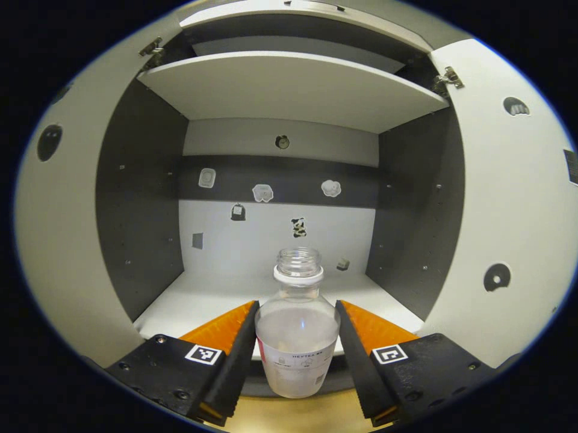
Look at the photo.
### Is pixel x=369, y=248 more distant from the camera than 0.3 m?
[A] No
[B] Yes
[B] Yes

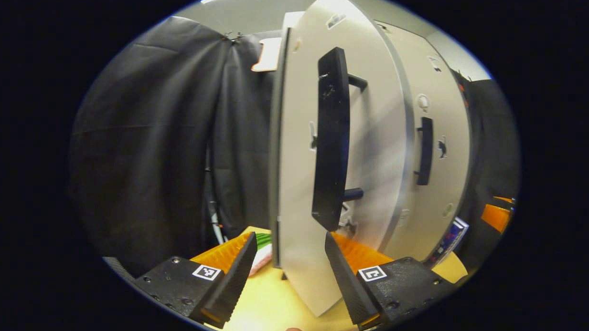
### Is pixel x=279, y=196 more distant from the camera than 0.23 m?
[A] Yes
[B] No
[A] Yes

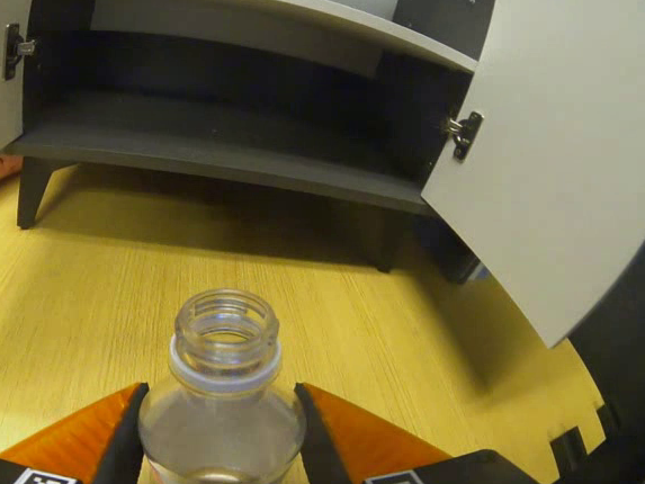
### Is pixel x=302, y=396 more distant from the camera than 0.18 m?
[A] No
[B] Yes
[A] No

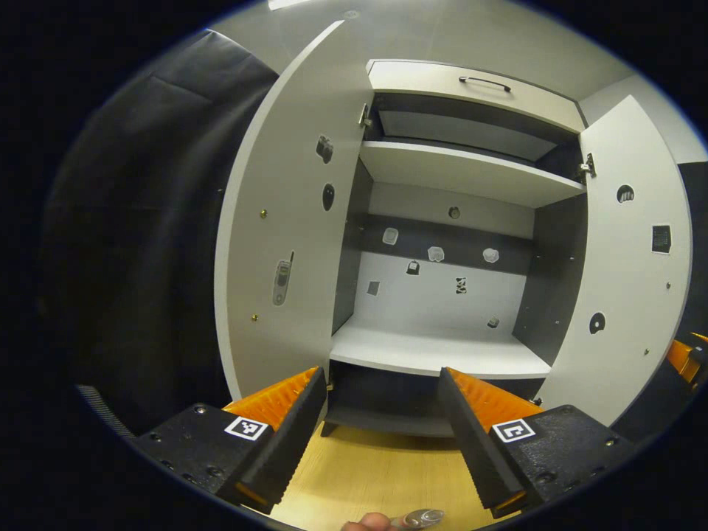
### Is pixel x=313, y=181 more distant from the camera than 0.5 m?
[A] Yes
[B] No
[B] No

